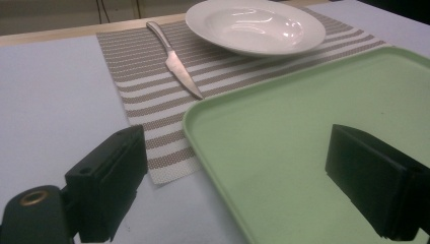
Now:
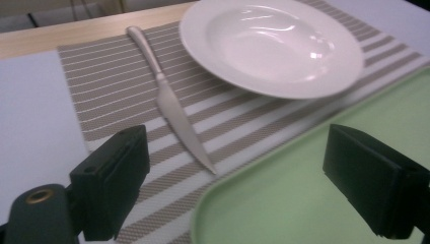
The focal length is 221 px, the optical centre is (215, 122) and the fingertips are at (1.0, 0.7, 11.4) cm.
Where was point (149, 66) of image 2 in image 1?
[162, 45]
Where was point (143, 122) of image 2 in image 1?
[155, 74]
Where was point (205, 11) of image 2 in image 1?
[205, 8]
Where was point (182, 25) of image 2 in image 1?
[187, 15]
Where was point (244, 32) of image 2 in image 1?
[234, 24]
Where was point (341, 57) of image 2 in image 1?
[307, 33]
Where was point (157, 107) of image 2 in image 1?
[166, 66]
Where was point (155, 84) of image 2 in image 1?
[165, 54]
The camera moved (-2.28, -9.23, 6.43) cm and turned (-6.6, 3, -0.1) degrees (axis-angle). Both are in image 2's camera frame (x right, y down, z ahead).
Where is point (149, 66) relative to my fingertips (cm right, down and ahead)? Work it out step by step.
Same point in image 1: (162, 45)
Lens distortion: small
Corrected for the turn = (162, 45) rotated by (6.6, -3, 0.1) degrees = (147, 14)
Shift in y = 14 - 66 = -52 px
Pixels from centre = 14 - 122 = -108 px
Depth = (focal length × move down - pixels from centre × move ahead) / shift = (221 × (-9.23) - (-108) × 6.43) / (-52) = (-2039.83 - (-694.44)) / (-52) = -1345.39 / (-52) = 25.9 cm
Right of the camera = (x - centre x) × depth / focal length = (149 - 215) × 25.9 / 221 = -7.7 cm
Down from the camera = (y - centre y) × depth / focal length = (66 - 122) × 25.9 / 221 = -6.6 cm
From the fingertips = (right, down, depth) - fingertips = (-7.7, -6.6, 25.9) - (1.0, 0.7, 11.4) = (-8.7, -7.3, 14.5) cm
Is that point where the fingertips would close? no
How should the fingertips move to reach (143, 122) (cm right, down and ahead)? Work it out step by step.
Same point in image 1: (155, 74)
Lens distortion: small
Corrected for the turn = (155, 74) rotated by (6.6, -3, 0.1) degrees = (140, 45)
Shift in y = 45 - 122 = -77 px
Pixels from centre = 45 - 122 = -77 px
Depth = (focal length × move down - pixels from centre × move ahead) / shift = (221 × (-9.23) - (-77) × 6.43) / (-77) = (-2039.83 - (-495.11)) / (-77) = -1544.72 / (-77) = 20.1 cm
Right of the camera = (x - centre x) × depth / focal length = (143 - 215) × 20.1 / 221 = -6.5 cm
Down from the camera = (y - centre y) × depth / focal length = (122 - 122) × 20.1 / 221 = 0.0 cm
From the fingertips = (right, down, depth) - fingertips = (-6.5, 0.0, 20.1) - (1.0, 0.7, 11.4) = (-7.5, -0.7, 8.7) cm
Is that point where the fingertips would close? no
